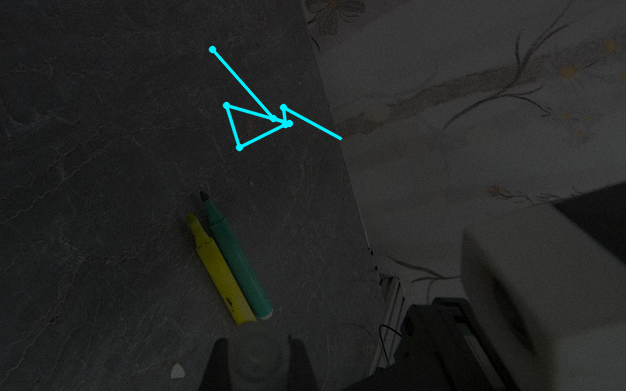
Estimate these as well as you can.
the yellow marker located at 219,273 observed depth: 250 mm
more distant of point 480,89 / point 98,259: Point 480,89
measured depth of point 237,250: 269 mm
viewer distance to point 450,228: 657 mm
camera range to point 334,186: 515 mm
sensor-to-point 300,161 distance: 428 mm
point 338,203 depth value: 519 mm
